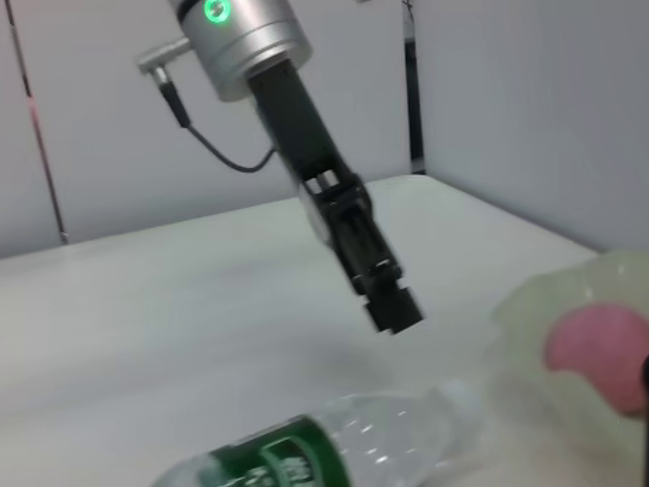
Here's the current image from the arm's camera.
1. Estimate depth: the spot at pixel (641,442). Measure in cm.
Around 42.9 cm
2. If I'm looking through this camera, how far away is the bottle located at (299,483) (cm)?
Around 38.7 cm
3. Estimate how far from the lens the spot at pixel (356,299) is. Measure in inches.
Around 27.2 in
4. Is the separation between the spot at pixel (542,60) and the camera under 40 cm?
No
